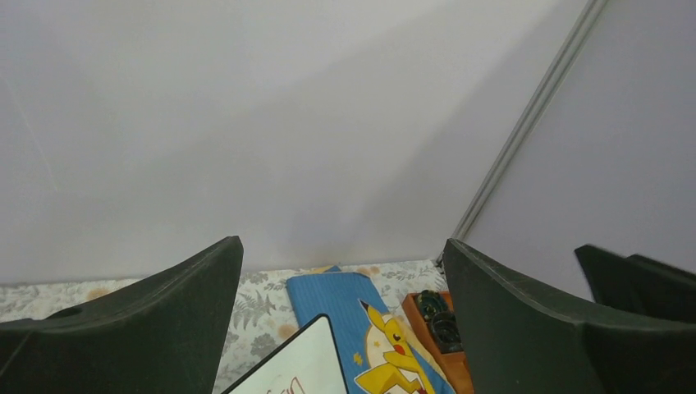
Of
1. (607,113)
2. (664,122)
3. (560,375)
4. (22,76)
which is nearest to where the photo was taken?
(560,375)

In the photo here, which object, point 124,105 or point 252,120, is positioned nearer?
point 124,105

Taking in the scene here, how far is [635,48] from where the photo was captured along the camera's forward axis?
666mm

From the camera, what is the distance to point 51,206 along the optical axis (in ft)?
1.970

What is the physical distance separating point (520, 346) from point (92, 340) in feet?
0.295

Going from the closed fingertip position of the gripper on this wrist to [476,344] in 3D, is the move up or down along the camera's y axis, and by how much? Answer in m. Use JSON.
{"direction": "down", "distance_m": 0.027}

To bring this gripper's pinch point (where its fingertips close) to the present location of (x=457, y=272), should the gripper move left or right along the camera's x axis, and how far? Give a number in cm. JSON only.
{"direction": "right", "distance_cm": 4.2}

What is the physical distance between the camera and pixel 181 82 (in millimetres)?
555

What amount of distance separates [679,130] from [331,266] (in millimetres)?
778

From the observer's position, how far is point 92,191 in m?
0.609

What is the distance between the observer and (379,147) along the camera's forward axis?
777 millimetres

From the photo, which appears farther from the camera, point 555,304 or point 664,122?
point 664,122

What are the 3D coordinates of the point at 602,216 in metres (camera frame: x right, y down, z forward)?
(0.527, 0.032, 0.728)

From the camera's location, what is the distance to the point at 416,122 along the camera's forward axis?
2.534 feet

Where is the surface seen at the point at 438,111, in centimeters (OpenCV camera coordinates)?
(19.5, -19.6, 77.3)

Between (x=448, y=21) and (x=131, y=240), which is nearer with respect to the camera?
(x=448, y=21)

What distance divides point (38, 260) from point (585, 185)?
1.112 metres

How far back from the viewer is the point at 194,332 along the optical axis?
0.102 m

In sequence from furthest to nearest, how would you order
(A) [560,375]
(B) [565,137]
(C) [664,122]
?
1. (B) [565,137]
2. (C) [664,122]
3. (A) [560,375]

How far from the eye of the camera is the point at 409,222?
0.976 meters

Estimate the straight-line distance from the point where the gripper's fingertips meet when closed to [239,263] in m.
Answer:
0.044

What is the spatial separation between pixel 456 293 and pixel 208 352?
0.290 feet

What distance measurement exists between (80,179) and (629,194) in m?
1.006

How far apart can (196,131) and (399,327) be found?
611 mm

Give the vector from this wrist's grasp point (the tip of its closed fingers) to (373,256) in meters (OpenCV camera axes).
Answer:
(0.068, 0.141, 0.863)

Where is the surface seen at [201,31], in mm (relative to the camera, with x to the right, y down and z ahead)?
(-222, -253, 523)

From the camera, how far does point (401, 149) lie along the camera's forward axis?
0.805 metres
